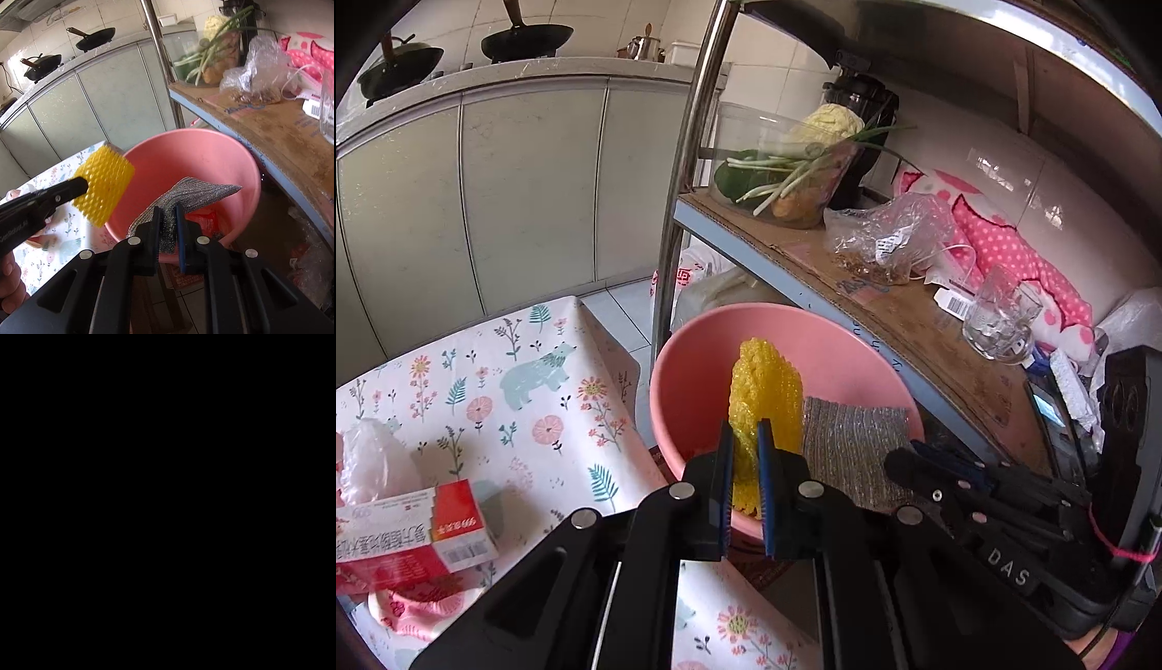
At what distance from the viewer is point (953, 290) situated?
345mm

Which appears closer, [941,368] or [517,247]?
[941,368]

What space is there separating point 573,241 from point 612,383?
2.658 feet

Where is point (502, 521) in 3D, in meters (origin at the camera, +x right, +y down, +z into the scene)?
(-0.138, 0.096, 0.120)

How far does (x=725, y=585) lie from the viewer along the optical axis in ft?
0.419

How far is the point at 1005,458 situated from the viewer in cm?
21.6

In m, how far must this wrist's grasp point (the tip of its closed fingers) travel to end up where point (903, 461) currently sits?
0.088

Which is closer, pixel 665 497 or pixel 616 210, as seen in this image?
pixel 665 497

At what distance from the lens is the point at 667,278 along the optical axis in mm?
569

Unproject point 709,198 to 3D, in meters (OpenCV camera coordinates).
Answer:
(-0.056, -0.229, 0.437)

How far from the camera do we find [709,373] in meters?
0.301

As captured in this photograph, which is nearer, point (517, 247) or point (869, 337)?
point (869, 337)

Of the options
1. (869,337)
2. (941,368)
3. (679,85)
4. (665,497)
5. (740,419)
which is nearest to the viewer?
(665,497)

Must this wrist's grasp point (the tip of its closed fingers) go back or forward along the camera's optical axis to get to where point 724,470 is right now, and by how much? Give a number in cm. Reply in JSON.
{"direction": "back", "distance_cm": 4.2}

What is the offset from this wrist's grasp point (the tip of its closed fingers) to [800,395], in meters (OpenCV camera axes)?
(0.027, -0.012, 0.025)

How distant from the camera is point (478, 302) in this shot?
677 millimetres

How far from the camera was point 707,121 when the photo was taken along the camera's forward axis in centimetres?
40.3

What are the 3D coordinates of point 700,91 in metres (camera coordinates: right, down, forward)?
(-0.069, -0.380, 0.350)

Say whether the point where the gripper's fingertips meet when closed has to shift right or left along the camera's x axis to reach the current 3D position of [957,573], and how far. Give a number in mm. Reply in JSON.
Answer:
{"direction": "right", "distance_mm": 45}

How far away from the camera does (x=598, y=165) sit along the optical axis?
2.304ft

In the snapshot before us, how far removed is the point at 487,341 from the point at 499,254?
2.325ft

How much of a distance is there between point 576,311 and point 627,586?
242 mm

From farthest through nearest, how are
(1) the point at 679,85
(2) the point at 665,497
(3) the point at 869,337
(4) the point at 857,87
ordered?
(1) the point at 679,85 → (4) the point at 857,87 → (3) the point at 869,337 → (2) the point at 665,497

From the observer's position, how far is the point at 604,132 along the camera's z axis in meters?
0.642

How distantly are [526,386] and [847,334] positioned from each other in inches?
11.25

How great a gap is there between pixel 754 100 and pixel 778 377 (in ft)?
3.053

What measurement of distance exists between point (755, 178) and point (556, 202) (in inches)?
25.18
